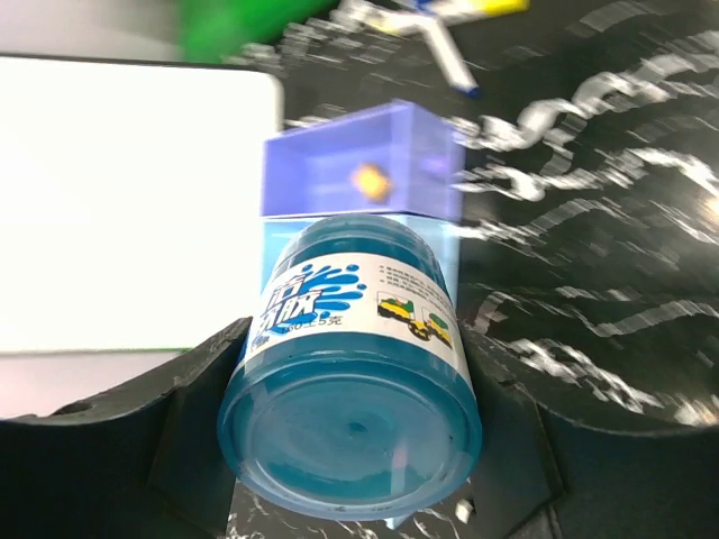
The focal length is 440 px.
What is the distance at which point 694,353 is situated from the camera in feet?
0.848

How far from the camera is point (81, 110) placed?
438 millimetres

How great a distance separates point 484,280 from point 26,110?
47.0 cm

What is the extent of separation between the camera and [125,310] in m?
0.453

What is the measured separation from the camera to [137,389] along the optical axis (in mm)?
86

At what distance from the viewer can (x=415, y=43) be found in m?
0.380

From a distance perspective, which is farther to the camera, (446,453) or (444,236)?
(444,236)

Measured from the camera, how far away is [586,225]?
0.295 m

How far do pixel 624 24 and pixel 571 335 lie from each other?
206 millimetres

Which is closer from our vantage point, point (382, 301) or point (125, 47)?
point (382, 301)

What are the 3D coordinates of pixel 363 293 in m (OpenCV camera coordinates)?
(0.001, 0.005, 0.103)

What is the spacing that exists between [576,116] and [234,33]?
17.42 inches

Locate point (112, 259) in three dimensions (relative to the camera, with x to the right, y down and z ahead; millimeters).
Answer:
(-256, -14, 449)

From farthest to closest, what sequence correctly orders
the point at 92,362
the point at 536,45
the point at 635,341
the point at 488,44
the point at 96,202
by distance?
the point at 92,362 → the point at 96,202 → the point at 488,44 → the point at 536,45 → the point at 635,341

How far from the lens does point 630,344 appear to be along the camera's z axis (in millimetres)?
280

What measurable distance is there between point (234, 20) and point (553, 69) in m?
0.418

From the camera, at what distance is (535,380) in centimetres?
9.3

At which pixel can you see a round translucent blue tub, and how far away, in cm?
(348, 432), 9.9 cm
